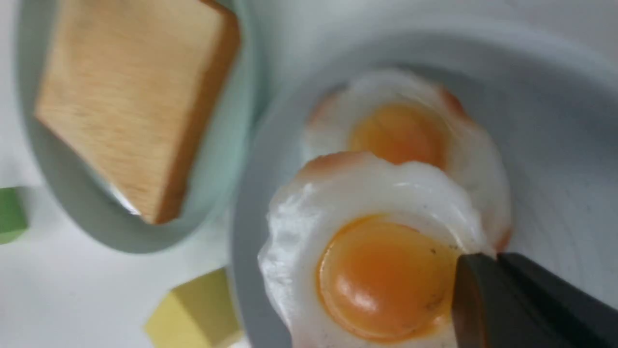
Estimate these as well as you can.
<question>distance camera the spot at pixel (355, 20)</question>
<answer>roughly 185 mm</answer>
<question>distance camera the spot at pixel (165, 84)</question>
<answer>roughly 217 mm</answer>
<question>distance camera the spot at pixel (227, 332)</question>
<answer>roughly 215 mm</answer>
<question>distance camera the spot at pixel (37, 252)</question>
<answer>roughly 328 mm</answer>
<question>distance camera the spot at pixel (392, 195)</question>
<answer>roughly 121 mm</answer>
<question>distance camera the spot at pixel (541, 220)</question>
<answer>roughly 159 mm</answer>
